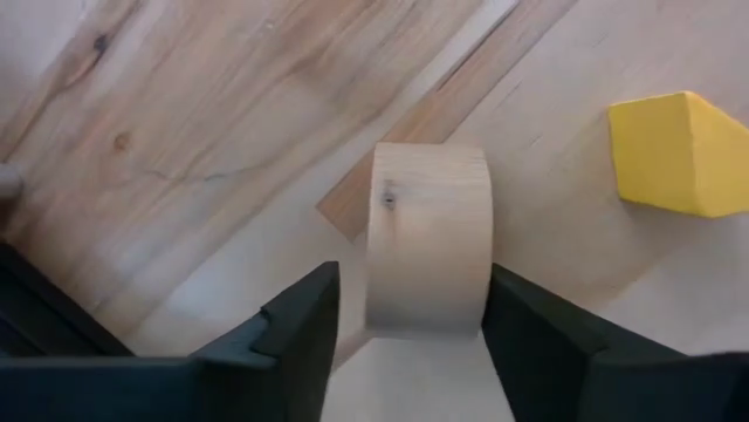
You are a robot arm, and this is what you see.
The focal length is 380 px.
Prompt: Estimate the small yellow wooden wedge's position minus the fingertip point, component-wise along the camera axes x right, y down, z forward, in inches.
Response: (2.3, -1.3, -1.0)

